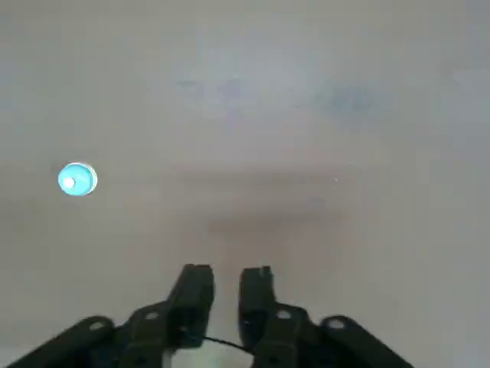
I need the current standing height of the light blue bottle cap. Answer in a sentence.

In this pose, the height of the light blue bottle cap is 3.8 cm.

